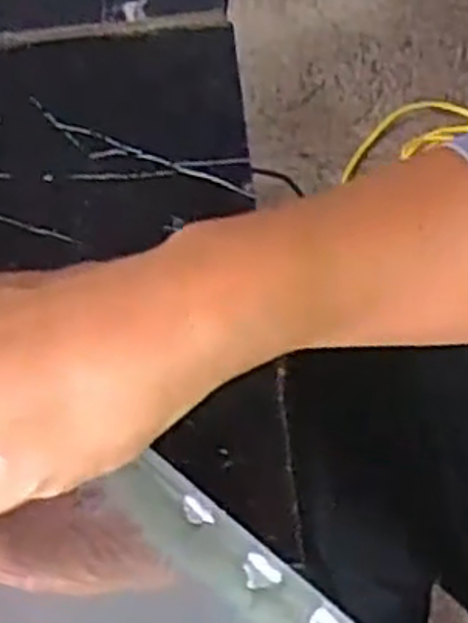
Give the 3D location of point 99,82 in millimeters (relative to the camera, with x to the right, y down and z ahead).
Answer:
(-69, -118, 495)

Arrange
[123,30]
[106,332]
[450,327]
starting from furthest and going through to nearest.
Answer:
[123,30] > [450,327] > [106,332]

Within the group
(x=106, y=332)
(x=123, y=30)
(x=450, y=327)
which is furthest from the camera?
(x=123, y=30)

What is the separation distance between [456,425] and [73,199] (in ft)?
0.668

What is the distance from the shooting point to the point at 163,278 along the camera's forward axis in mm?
306

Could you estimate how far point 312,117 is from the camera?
1.272 m

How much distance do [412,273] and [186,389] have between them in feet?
0.281

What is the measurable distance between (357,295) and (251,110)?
100.1 cm

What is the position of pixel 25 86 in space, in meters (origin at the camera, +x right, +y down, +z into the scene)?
(-0.108, -0.117, 0.496)

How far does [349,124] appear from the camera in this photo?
1.264m

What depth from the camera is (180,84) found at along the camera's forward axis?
493 millimetres

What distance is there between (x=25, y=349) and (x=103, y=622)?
0.111m

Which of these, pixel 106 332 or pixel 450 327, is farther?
pixel 450 327

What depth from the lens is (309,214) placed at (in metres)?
0.317

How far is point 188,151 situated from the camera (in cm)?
46.6

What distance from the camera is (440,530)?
411mm

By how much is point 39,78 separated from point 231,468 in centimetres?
24.2

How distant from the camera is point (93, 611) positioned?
349 mm

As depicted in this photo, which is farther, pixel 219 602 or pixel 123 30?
pixel 123 30

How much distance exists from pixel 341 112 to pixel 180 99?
82.0 cm

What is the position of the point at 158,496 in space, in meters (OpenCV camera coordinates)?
(-0.029, 0.070, 0.370)

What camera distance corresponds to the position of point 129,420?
304 millimetres
